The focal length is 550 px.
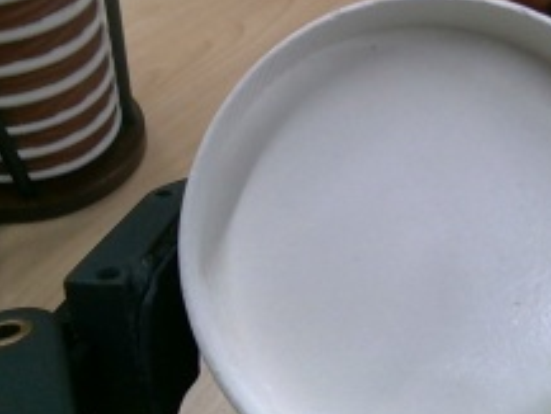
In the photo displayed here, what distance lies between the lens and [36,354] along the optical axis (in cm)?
6.8

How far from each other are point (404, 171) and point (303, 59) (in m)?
0.023

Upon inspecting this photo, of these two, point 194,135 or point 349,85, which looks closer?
point 349,85

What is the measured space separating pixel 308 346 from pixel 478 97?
45mm

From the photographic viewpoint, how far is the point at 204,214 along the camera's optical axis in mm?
82

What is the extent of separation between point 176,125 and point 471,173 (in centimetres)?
26.1

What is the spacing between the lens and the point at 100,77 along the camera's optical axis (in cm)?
26.1

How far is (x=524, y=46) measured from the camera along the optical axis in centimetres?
7.8

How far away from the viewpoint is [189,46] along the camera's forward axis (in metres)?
0.381

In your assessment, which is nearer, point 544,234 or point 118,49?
point 544,234

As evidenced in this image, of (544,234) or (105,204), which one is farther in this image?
(105,204)

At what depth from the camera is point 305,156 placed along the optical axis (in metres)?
0.085

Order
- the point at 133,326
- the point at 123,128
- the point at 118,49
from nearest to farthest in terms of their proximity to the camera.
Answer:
1. the point at 133,326
2. the point at 118,49
3. the point at 123,128

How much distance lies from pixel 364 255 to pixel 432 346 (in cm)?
1.7

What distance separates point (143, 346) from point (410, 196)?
0.043 metres

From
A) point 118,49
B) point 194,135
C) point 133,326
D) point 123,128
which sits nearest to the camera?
point 133,326

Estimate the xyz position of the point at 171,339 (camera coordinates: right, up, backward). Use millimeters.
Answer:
(-15, -20, -84)

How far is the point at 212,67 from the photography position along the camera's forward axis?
14.41 inches

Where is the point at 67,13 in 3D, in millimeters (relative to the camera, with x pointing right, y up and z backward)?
(-79, 75, -225)

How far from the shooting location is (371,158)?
8.4cm

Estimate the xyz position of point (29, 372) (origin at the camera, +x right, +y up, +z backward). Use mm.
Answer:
(-27, -18, -65)

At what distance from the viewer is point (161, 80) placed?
13.92 inches

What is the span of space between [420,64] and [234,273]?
0.139 feet
